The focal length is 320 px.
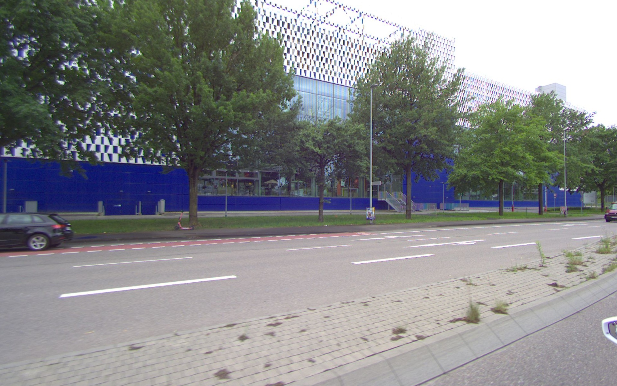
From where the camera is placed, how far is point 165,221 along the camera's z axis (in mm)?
23302

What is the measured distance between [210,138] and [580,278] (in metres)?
20.8

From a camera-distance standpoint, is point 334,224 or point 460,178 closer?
point 334,224

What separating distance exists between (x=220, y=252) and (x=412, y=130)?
2198 cm

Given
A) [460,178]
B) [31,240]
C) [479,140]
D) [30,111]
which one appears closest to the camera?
[31,240]

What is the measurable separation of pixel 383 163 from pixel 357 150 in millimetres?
8351

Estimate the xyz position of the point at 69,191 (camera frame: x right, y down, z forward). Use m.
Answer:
(-22.36, -0.34, 29.33)

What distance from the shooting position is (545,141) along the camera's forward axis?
39210 millimetres

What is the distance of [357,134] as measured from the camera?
28.1m

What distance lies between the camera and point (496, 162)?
35062 millimetres

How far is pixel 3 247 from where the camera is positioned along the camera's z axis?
12148mm

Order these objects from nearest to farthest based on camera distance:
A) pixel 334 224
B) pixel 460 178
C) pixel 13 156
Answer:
pixel 334 224
pixel 13 156
pixel 460 178

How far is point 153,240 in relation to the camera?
14.2 m

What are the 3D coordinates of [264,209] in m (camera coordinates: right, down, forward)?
(-5.42, 1.63, 37.32)

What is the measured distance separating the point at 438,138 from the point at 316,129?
34.3ft

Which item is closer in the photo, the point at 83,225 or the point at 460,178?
the point at 83,225

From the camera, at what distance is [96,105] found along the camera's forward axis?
17.3 meters

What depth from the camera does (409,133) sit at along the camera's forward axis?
2575cm

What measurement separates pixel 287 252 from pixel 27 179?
1193 inches

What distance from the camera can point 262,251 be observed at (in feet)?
33.8

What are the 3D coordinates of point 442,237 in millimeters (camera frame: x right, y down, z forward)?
(5794, 1795, 13991)

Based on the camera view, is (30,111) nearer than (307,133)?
Yes

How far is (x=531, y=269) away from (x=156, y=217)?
24756 mm
